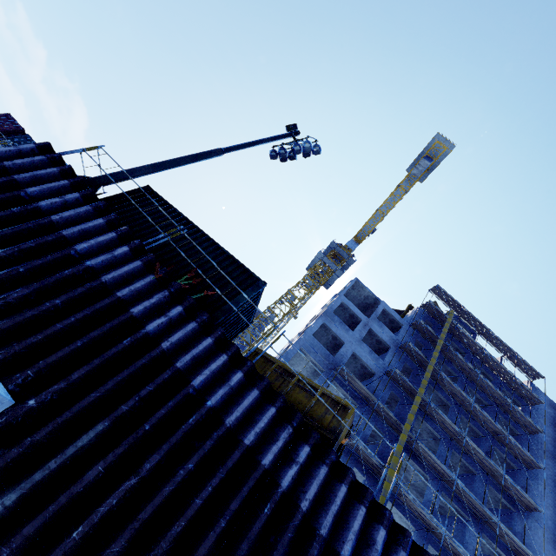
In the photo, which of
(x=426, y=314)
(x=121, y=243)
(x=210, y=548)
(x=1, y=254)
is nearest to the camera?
(x=210, y=548)

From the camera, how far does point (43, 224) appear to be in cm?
623

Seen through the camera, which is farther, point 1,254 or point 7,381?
point 1,254

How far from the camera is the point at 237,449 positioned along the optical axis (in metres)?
5.17

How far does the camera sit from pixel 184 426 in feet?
16.6

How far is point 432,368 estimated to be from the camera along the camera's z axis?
26.4 meters

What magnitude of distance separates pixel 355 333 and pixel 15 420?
27.3m

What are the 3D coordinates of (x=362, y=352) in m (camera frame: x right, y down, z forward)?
(8.39, 7.36, 27.53)

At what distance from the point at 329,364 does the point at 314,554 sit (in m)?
21.3

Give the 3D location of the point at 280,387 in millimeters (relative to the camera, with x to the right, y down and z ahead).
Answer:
(63, 3200, 8094)

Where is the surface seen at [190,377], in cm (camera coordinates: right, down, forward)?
(-178, 202, 565)

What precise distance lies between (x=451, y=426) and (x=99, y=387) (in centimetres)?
2955

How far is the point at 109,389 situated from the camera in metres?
4.98

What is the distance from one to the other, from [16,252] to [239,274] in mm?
5210

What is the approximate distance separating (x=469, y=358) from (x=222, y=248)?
1395 inches

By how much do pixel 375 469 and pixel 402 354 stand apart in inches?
409

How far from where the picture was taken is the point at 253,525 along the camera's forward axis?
4.66 metres

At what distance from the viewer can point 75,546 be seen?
3.86 m

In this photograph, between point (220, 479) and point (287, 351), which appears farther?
point (287, 351)

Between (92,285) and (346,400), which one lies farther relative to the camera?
(346,400)

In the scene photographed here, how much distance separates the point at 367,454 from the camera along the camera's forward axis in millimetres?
20734

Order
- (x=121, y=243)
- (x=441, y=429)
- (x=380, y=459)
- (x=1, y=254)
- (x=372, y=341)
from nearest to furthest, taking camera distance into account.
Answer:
1. (x=1, y=254)
2. (x=121, y=243)
3. (x=380, y=459)
4. (x=441, y=429)
5. (x=372, y=341)

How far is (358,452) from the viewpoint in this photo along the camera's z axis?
21297 mm
